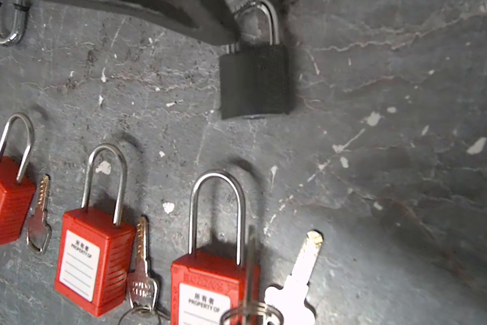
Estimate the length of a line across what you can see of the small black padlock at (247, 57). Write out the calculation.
True size ≈ 3.2 cm
Edges: (219, 58), (287, 56)
Size in pixels = √((287 − 219)² + (58 − 56)²) = 68 px
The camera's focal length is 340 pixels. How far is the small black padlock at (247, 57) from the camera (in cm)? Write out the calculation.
Depth = focal length × true size ÷ size in pixels = 340 × 3.2 ÷ 68 = 16.0 cm
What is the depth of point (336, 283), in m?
0.147
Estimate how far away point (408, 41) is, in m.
0.132
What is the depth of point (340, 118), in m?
0.144
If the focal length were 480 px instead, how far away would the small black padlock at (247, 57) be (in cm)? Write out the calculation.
Depth = focal length × true size ÷ size in pixels = 480 × 3.2 ÷ 68 = 22.6 cm
